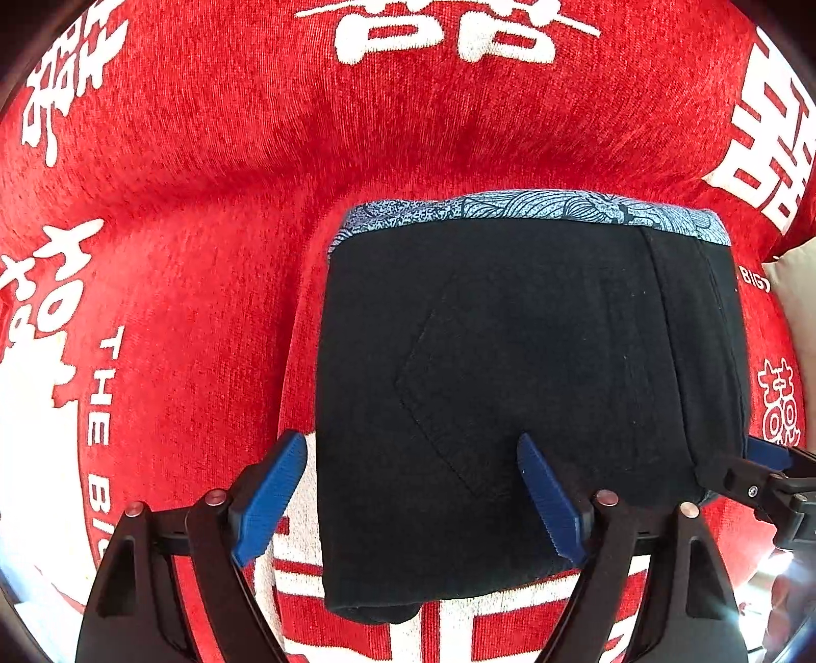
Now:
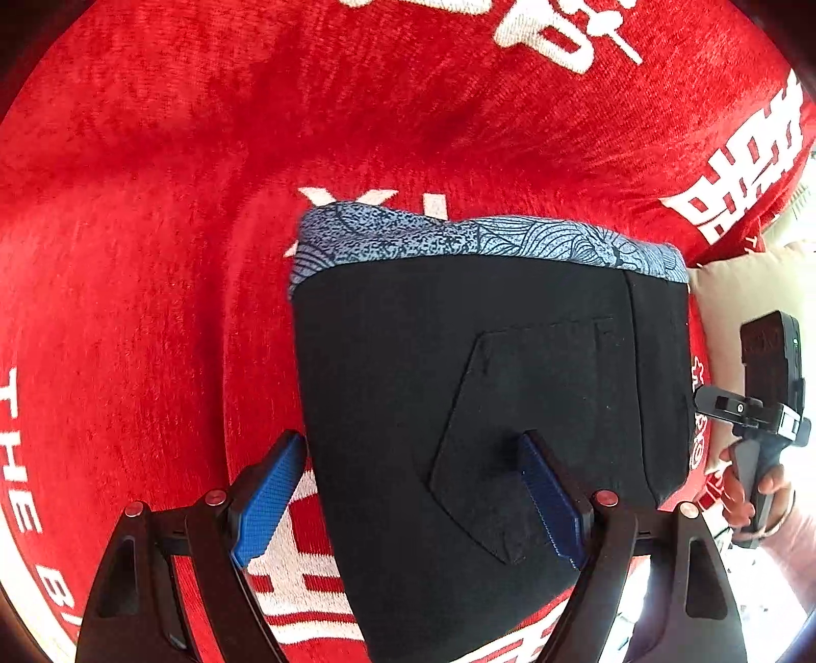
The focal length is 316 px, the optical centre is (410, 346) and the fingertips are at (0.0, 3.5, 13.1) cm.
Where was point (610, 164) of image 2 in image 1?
[630, 146]
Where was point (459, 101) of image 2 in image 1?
[463, 116]
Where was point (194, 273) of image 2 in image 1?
[277, 270]
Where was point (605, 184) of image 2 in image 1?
[638, 170]
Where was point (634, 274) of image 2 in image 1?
[652, 230]
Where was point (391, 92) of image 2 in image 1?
[406, 120]
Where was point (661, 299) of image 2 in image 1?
[694, 257]
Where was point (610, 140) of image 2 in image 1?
[612, 118]
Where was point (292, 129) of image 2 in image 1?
[344, 160]
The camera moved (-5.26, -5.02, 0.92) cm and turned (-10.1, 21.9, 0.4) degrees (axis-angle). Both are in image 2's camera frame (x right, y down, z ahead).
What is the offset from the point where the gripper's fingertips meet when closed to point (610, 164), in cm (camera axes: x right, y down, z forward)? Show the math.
Same point in image 1: (630, 146)
Lens distortion: too large to triangulate
Estimated depth ≈ 18.2 cm
Right of the camera ≈ 15.9 cm
Down from the camera ≈ -14.5 cm
From the fingertips = (right, down, depth) − fingertips = (15.9, -14.5, 18.2) − (0.0, 3.5, 13.1) = (15.9, -18.0, 5.1) cm
Between the fingers? no
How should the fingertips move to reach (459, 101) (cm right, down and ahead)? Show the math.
Same point in image 1: (463, 116)
Lens distortion: significant, but it mostly cancels in the depth
With the camera's turn undone = (463, 116) rotated by (10.1, -21.9, -0.4) degrees = (337, 14)
Disparity in x = 337 − 459 = -122 px
Pixels from centre = 337 − 410 = -73 px
Depth = (focal length × move right − pixels from centre × move ahead) ÷ disparity = (316 × (-5.26) − (-73) × 0.92) ÷ (-122) = (-1662.16 − (-67.16)) ÷ (-122) = -1595 ÷ (-122) = 13.1 cm
Right of the camera ≈ 2.6 cm
Down from the camera ≈ -13.3 cm
From the fingertips = (right, down, depth) − fingertips = (2.6, -13.3, 13.1) − (0.0, 3.5, 13.1) = (2.6, -16.8, 0.0) cm
Between the fingers? no
